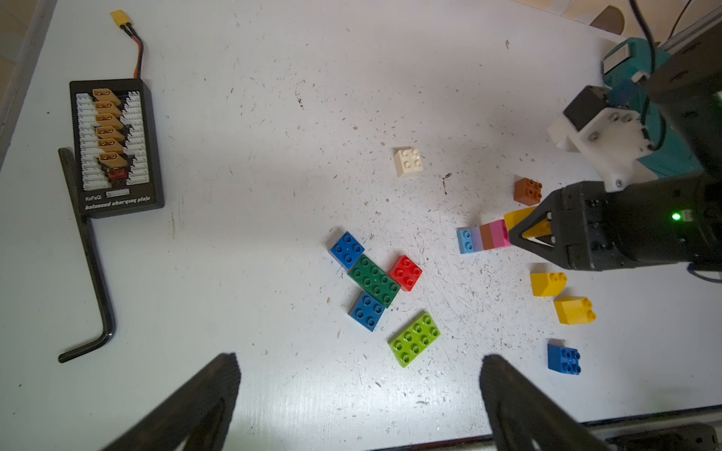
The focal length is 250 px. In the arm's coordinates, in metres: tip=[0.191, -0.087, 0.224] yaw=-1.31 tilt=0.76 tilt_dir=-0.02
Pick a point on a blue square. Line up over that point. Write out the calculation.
Blue square: pixel (347, 249)
Where the gripper would land: (313, 317)
Offset right in the picture ≈ 0.035 m
Offset up in the picture ≈ 0.074 m
Picture right, in the arm's axes = (cos(yaw), sin(yaw)) = (cos(-1.31), sin(-1.31)) = (0.258, -0.966)
Picture up, in the arm's axes = (-sin(yaw), cos(yaw)) = (0.966, 0.258)
Move = offset right × picture right + offset up × picture up = 0.035 × (0.258, -0.966) + 0.074 × (0.966, 0.258) = (0.081, -0.015) m
New position = tip + move = (0.191, -0.087) + (0.081, -0.015) = (0.272, -0.102) m
Length of the move = √(0.081² + (-0.015)²) = 0.082 m
Lined up to begin with (within 0.02 m)? 0.082 ≥ 0.02, so no
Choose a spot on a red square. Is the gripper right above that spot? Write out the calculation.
Red square: pixel (404, 273)
Where the gripper would land: (313, 317)
Offset right in the picture ≈ 0.110 m
Offset up in the picture ≈ 0.049 m
Picture right, in the arm's axes = (cos(yaw), sin(yaw)) = (cos(-1.31), sin(-1.31)) = (0.258, -0.966)
Picture up, in the arm's axes = (-sin(yaw), cos(yaw)) = (0.966, 0.258)
Move = offset right × picture right + offset up × picture up = 0.110 × (0.258, -0.966) + 0.049 × (0.966, 0.258) = (0.076, -0.094) m
New position = tip + move = (0.191, -0.087) + (0.076, -0.094) = (0.267, -0.181) m
Length of the move = √(0.076² + (-0.094)²) = 0.121 m
Lined up (within 0.02 m)? 0.121 ≥ 0.02, so no
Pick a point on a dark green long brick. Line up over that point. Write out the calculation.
Dark green long brick: pixel (372, 279)
Where the gripper would land: (313, 317)
Offset right in the picture ≈ 0.069 m
Offset up in the picture ≈ 0.042 m
Picture right, in the arm's axes = (cos(yaw), sin(yaw)) = (cos(-1.31), sin(-1.31)) = (0.258, -0.966)
Picture up, in the arm's axes = (-sin(yaw), cos(yaw)) = (0.966, 0.258)
Move = offset right × picture right + offset up × picture up = 0.069 × (0.258, -0.966) + 0.042 × (0.966, 0.258) = (0.058, -0.056) m
New position = tip + move = (0.191, -0.087) + (0.058, -0.056) = (0.249, -0.143) m
Length of the move = √(0.058² + (-0.056)²) = 0.081 m
Lined up to begin with (within 0.02 m)? 0.081 ≥ 0.02, so no
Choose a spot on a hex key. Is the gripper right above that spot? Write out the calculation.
Hex key: pixel (66, 154)
Where the gripper would land: (313, 317)
Offset right in the picture ≈ -0.269 m
Offset up in the picture ≈ 0.163 m
Picture right, in the arm's axes = (cos(yaw), sin(yaw)) = (cos(-1.31), sin(-1.31)) = (0.258, -0.966)
Picture up, in the arm's axes = (-sin(yaw), cos(yaw)) = (0.966, 0.258)
Move = offset right × picture right + offset up × picture up = -0.269 × (0.258, -0.966) + 0.163 × (0.966, 0.258) = (0.088, 0.302) m
New position = tip + move = (0.191, -0.087) + (0.088, 0.302) = (0.279, 0.215) m
Length of the move = √(0.088² + 0.302²) = 0.315 m
Lined up (within 0.02 m)? 0.315 ≥ 0.02, so no
